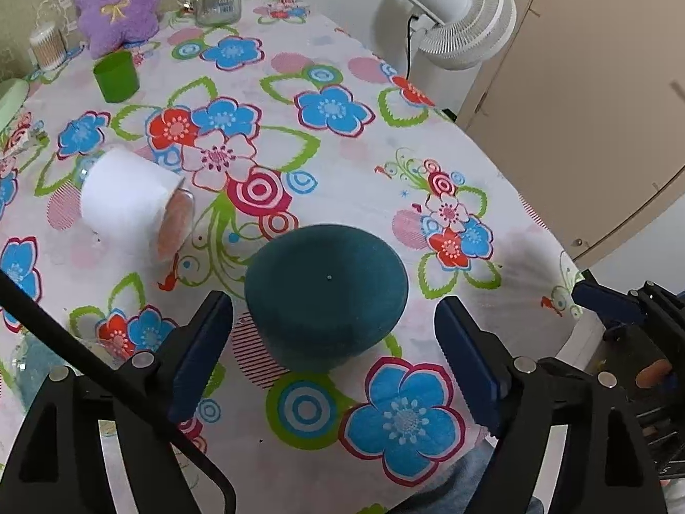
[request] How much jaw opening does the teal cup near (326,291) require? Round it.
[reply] 6 centimetres
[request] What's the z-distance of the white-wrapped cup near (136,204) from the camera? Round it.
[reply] 17 centimetres
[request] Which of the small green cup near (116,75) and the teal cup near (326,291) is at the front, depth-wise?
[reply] the teal cup
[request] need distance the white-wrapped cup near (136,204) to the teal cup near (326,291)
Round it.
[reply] 14 centimetres
